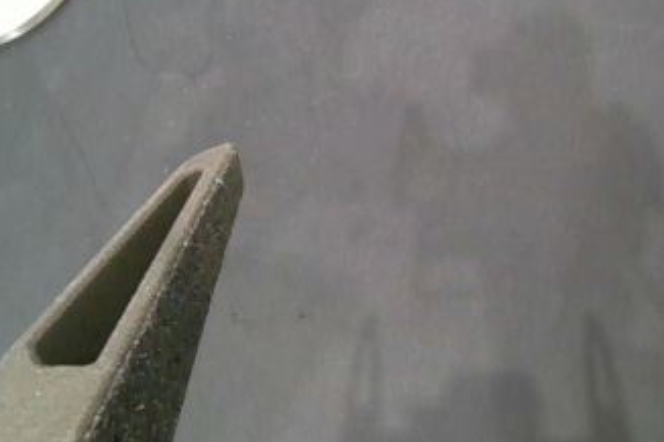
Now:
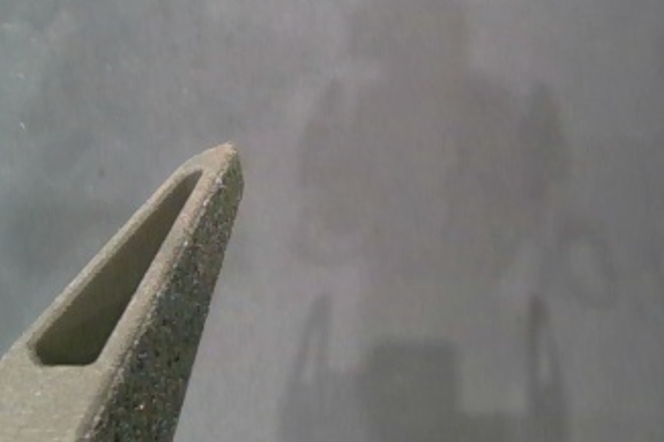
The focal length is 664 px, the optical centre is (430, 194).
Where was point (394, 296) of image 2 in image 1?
[496, 385]
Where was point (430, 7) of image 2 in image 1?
[566, 90]
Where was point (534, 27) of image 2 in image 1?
out of view
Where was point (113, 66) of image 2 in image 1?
[253, 121]
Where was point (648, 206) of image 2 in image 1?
out of view
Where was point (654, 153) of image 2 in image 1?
out of view
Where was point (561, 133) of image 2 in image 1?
out of view
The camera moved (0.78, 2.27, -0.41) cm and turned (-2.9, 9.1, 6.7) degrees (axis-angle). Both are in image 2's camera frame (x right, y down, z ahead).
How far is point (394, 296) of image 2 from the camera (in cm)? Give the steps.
Same point in image 1: (496, 385)
Lens distortion: small
Corrected for the turn = (496, 385) rotated by (2.9, -9.1, -6.7) degrees = (410, 345)
Parallax in y = 345 - 296 = 49 px
Pixels from centre = 345 - 194 = 151 px
Depth = (focal length * move down - pixels from centre * move ahead) / parallax = (664 * 2.27 - 151 * (-0.41)) / 49 = (1507.28 - (-61.91)) / 49 = 1569.19 / 49 = 32.0 cm
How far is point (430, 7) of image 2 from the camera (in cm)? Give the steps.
Same point in image 1: (566, 90)
Lens distortion: small
Corrected for the turn = (566, 90) rotated by (2.9, -9.1, -6.7) degrees = (445, 49)
Parallax in y = 49 - 7 = 42 px
Pixels from centre = 49 - 194 = -145 px
Depth = (focal length * move down - pixels from centre * move ahead) / parallax = (664 * 2.27 - (-145) * (-0.41)) / 42 = (1507.28 - 59.45) / 42 = 1447.83 / 42 = 34.5 cm
